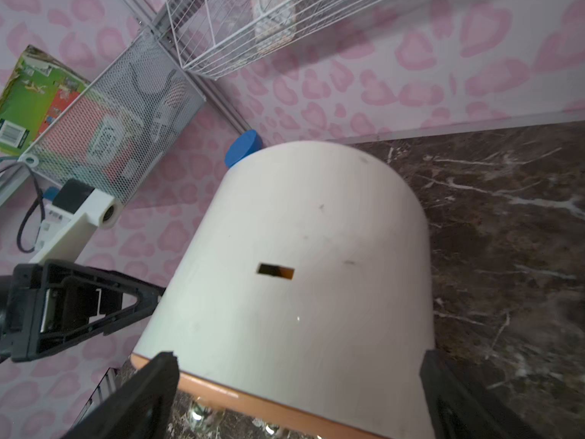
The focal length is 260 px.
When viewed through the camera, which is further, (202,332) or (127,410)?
(202,332)

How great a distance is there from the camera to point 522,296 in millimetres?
265

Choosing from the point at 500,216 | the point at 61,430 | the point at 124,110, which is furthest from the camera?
the point at 61,430

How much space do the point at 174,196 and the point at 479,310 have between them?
28.81 inches

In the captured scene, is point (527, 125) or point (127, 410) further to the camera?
point (527, 125)

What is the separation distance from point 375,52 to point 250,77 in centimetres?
33.5

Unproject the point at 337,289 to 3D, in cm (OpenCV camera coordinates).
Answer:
(2.5, 3.6, 14.2)

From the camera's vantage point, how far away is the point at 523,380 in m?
0.233

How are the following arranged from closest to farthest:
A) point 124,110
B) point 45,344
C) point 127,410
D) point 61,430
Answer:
point 127,410 → point 45,344 → point 124,110 → point 61,430

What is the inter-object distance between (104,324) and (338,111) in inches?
21.31

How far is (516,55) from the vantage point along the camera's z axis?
335 millimetres

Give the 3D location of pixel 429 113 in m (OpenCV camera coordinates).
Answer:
(0.250, -0.180, 0.464)

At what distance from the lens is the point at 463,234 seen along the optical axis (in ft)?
1.091

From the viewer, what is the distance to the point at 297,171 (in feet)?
0.632

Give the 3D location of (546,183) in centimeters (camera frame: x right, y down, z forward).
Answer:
(30.8, -4.1, 30.5)

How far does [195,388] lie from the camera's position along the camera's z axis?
13.1cm

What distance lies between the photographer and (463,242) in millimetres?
327

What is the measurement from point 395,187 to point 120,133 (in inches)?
24.17

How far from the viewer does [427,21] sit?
0.359m

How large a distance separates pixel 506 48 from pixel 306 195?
14.63 inches

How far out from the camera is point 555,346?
233 mm

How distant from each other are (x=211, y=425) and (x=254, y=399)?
0.380 m
